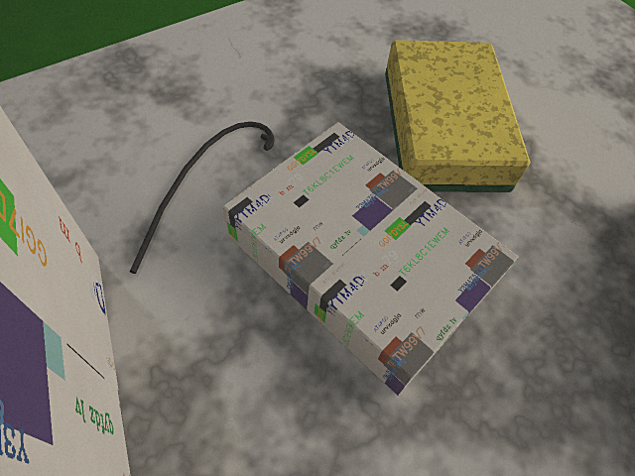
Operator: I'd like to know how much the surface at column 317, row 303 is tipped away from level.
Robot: 90 deg
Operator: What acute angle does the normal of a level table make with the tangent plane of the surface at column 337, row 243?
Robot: 90 deg
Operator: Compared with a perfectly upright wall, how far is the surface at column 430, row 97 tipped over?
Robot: 90 deg
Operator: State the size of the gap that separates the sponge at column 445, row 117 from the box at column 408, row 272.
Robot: 10 mm
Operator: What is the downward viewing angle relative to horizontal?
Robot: 59 deg
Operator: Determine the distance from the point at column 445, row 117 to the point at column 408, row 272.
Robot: 104 mm
